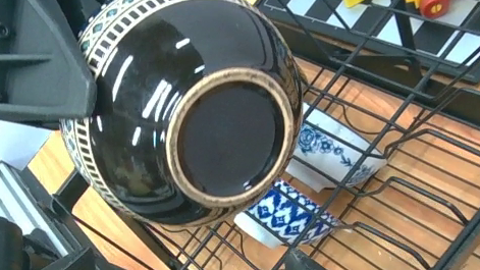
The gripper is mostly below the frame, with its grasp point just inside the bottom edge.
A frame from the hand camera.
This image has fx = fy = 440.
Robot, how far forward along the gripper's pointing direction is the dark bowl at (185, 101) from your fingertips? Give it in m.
0.042 m
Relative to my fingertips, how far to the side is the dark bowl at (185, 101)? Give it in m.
0.001 m left
